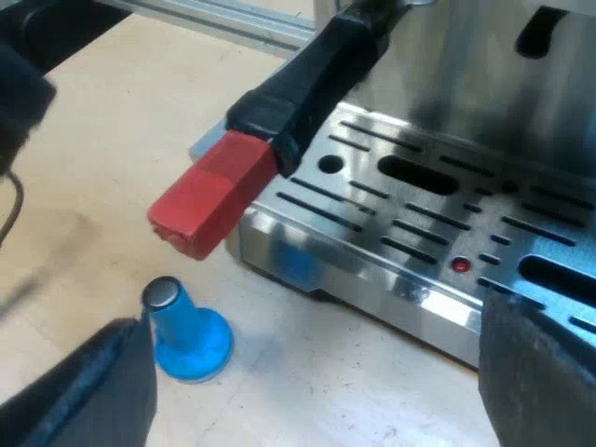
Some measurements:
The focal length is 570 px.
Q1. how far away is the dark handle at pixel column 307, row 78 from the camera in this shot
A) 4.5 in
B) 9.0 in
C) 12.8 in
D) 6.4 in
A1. B) 9.0 in

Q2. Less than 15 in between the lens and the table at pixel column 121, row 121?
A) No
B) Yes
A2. A) No

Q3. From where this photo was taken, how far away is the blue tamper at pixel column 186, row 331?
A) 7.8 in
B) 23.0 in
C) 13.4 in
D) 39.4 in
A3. C) 13.4 in

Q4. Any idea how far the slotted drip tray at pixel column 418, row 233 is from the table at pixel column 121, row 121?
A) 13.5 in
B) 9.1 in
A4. A) 13.5 in

